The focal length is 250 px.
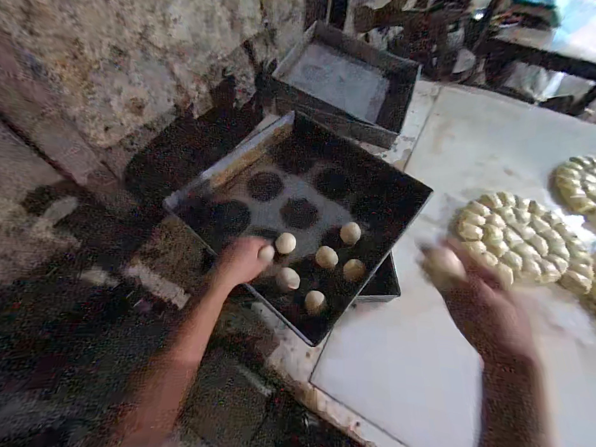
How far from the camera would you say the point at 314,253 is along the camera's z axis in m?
0.53

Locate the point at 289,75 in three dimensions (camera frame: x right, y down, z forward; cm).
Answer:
(-2.8, -50.5, 85.8)

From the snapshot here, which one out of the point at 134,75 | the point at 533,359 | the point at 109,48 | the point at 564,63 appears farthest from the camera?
the point at 564,63

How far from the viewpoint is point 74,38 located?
59.6cm

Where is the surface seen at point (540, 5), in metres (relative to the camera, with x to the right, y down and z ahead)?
(1.376, -1.234, 1.422)

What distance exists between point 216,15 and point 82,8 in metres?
0.41

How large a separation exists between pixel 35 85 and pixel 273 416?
2.824 ft

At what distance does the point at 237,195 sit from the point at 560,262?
75.5 cm

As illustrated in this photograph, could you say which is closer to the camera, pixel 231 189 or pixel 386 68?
pixel 231 189

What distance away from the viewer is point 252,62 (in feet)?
3.50

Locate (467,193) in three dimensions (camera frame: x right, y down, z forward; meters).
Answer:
(0.475, -0.085, 0.703)

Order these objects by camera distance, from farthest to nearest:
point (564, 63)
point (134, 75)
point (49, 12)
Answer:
1. point (564, 63)
2. point (134, 75)
3. point (49, 12)

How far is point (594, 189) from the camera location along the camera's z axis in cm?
70.0

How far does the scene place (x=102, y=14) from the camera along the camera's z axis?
617 mm

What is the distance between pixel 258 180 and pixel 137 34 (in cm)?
56.3

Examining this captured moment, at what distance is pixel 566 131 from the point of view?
0.97 metres

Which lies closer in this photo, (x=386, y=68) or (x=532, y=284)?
(x=532, y=284)

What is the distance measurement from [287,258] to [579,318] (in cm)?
64.1

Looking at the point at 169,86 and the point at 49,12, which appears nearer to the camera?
the point at 49,12

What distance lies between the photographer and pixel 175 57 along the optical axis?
2.722 feet

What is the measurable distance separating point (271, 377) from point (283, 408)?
0.05 m

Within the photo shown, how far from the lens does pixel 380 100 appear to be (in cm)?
87.1

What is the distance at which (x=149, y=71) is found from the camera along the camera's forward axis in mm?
786
